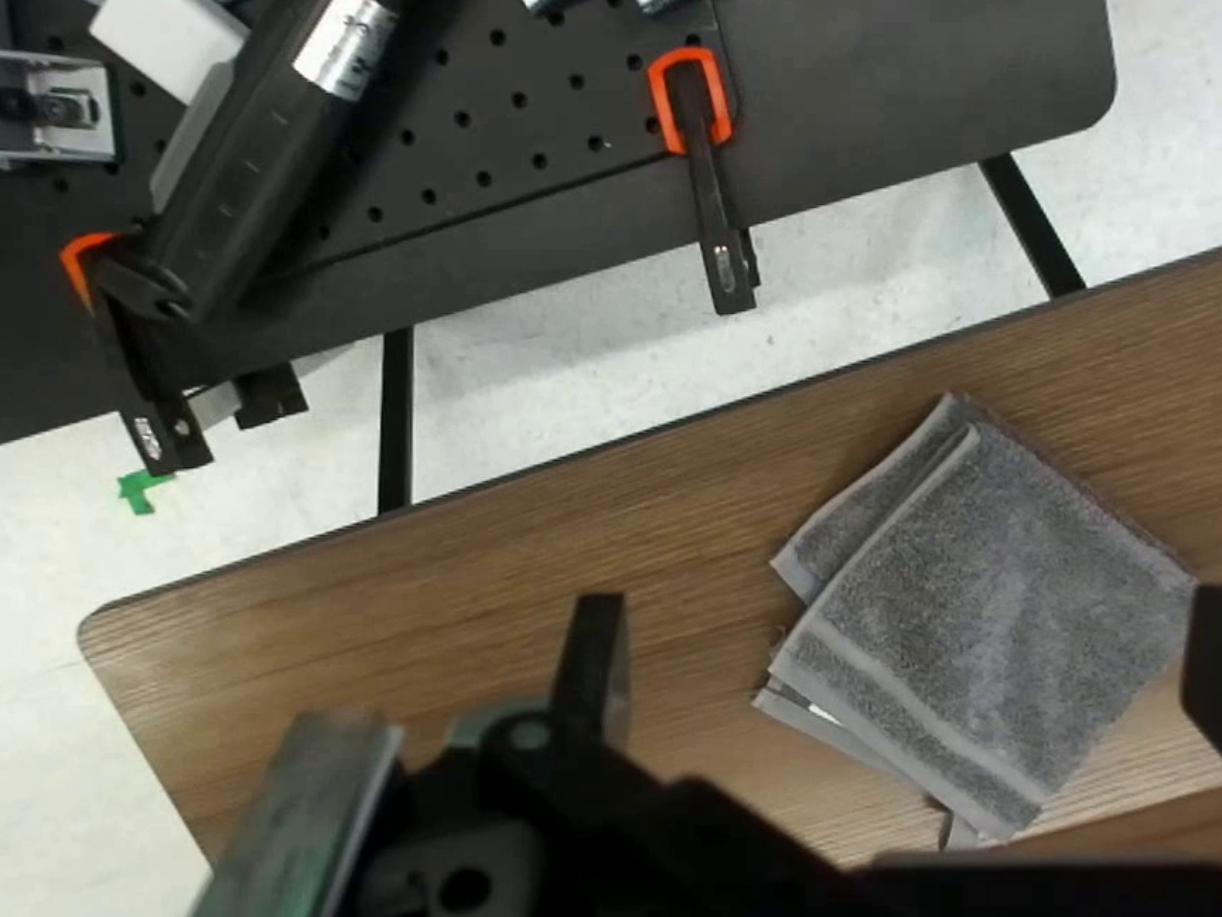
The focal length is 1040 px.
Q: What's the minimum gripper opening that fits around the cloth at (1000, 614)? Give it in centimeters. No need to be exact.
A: 20
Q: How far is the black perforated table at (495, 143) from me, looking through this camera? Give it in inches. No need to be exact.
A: 18
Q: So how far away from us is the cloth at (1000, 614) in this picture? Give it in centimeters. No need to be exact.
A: 53
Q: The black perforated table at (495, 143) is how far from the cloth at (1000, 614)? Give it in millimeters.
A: 329
